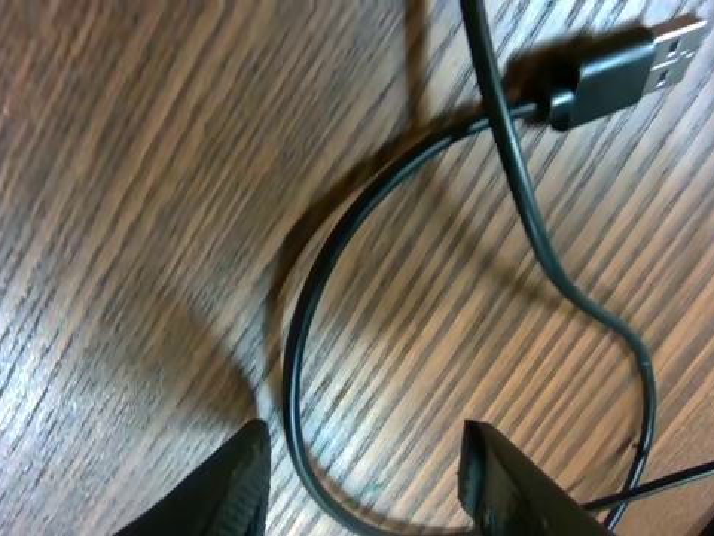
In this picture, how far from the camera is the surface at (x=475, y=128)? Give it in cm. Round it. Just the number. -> 9
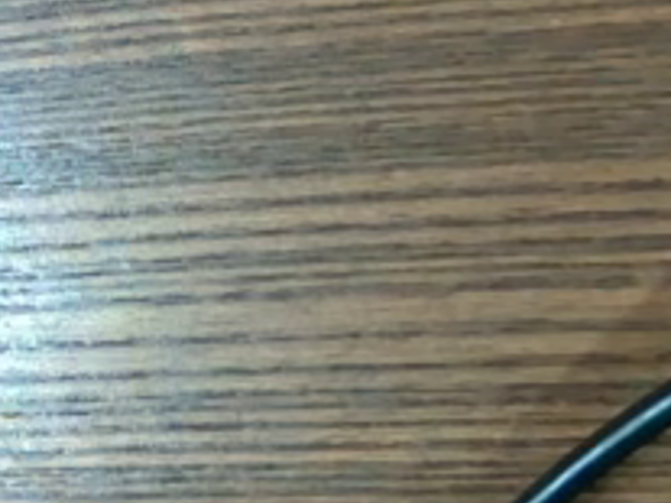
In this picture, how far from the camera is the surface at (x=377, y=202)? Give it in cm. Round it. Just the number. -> 11
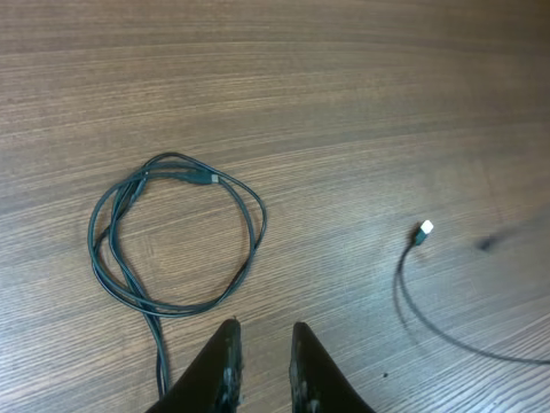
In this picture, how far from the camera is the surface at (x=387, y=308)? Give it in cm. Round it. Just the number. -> 40
